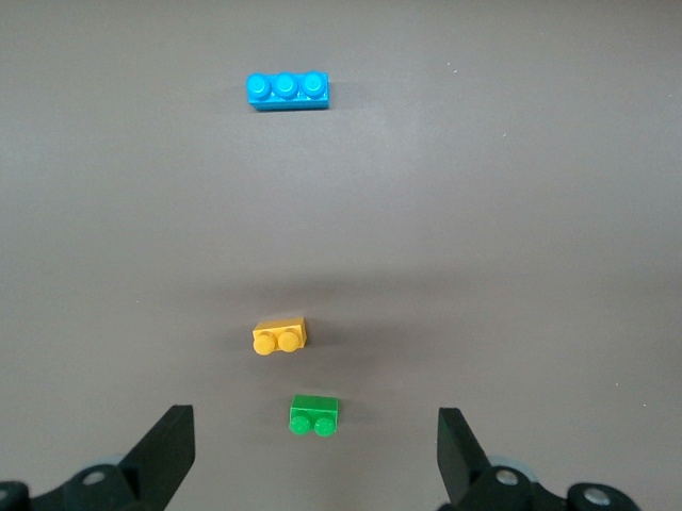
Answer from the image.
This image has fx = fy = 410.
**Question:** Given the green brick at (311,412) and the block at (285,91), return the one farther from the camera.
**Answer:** green brick

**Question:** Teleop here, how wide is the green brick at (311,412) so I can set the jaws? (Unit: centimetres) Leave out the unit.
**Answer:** 4.2

